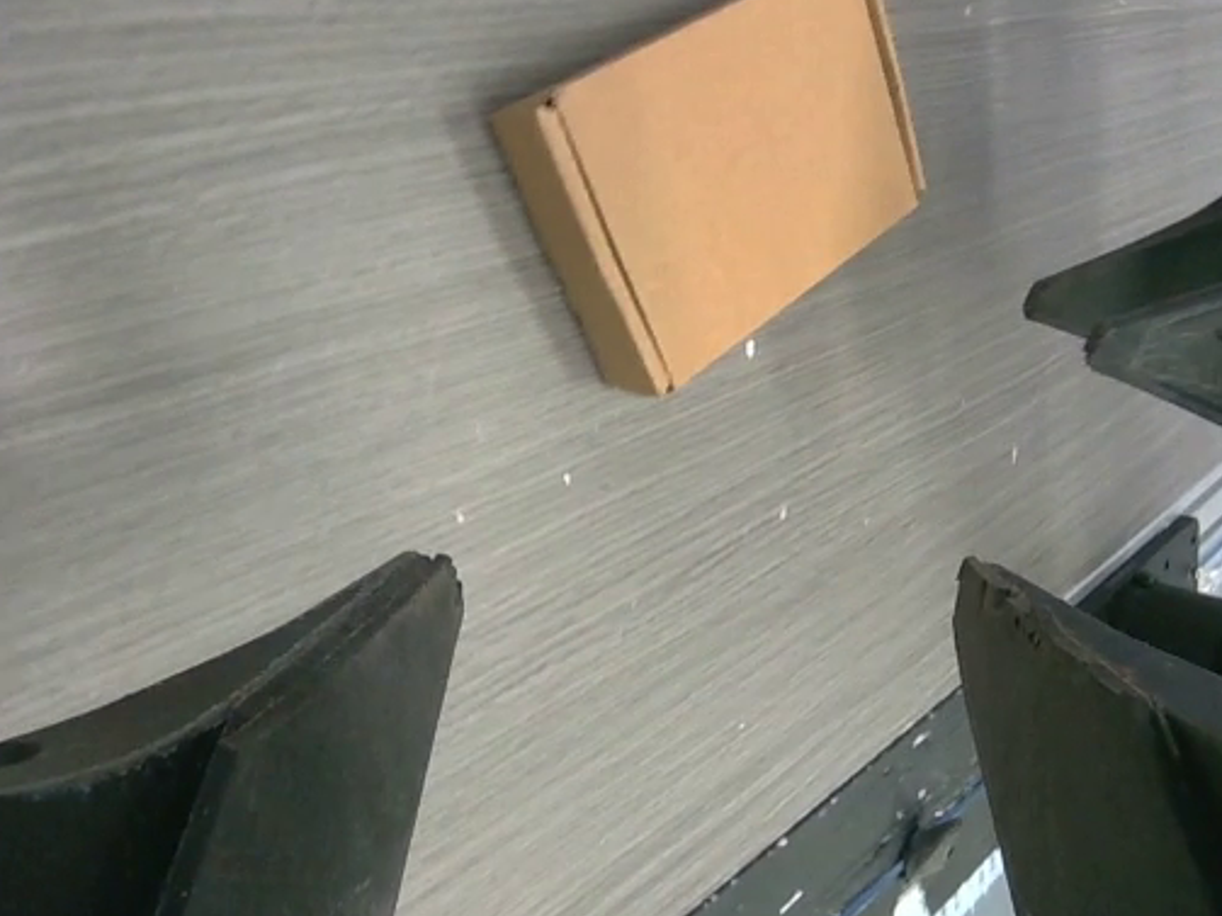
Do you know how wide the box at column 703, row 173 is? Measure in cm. 8.2 cm
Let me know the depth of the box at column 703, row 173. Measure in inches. 10.1 in
